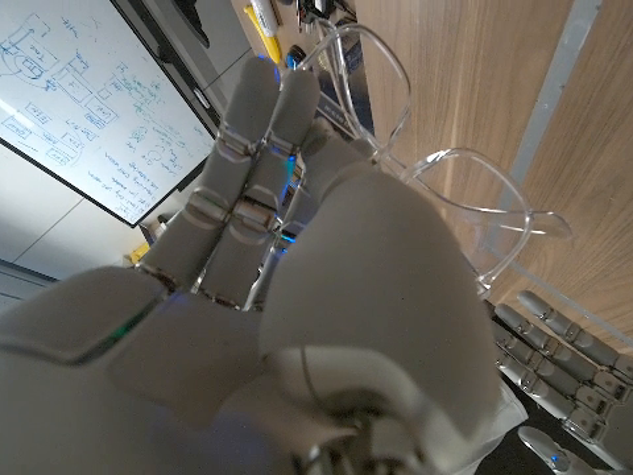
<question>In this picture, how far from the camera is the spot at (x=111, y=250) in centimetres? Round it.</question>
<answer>231</answer>
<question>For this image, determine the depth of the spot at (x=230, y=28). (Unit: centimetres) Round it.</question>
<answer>188</answer>
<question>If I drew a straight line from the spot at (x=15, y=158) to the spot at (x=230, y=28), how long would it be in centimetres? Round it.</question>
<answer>142</answer>
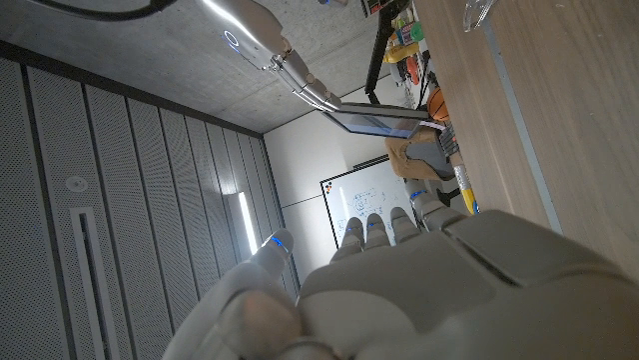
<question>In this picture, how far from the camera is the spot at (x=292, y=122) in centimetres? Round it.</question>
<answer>269</answer>
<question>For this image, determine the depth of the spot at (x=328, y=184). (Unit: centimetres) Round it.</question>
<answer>226</answer>
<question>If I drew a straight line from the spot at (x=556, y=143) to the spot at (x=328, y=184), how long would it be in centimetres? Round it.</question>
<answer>204</answer>
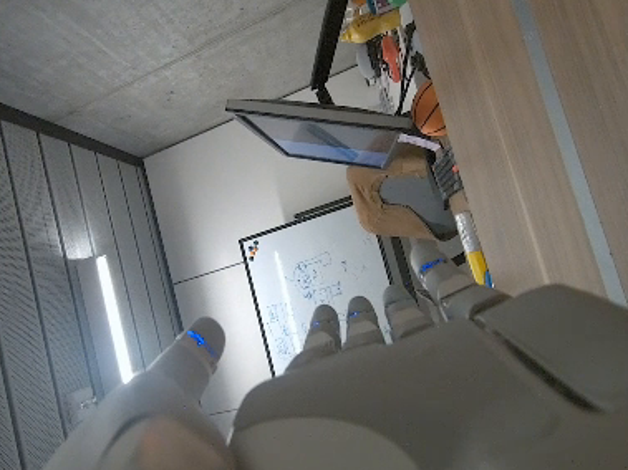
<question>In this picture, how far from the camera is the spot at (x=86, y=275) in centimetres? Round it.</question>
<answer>174</answer>
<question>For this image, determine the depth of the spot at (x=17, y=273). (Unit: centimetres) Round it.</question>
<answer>142</answer>
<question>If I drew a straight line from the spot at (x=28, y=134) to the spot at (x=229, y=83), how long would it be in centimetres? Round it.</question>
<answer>106</answer>
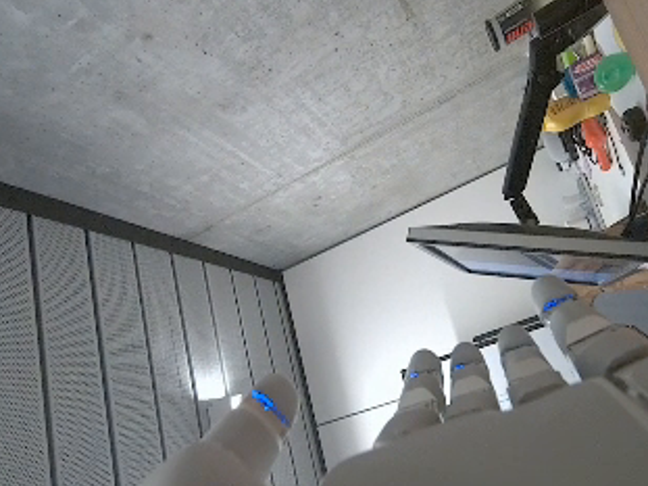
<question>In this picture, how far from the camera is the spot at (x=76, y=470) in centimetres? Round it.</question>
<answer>139</answer>
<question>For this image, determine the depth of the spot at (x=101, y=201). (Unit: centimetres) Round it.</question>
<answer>180</answer>
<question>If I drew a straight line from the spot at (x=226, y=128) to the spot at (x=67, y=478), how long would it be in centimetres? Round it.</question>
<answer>111</answer>
